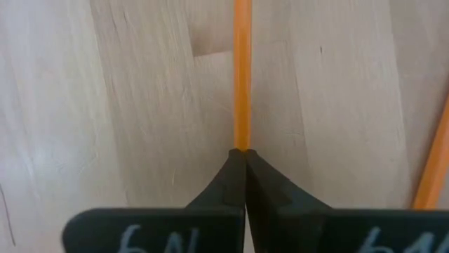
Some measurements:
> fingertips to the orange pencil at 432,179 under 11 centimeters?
Yes
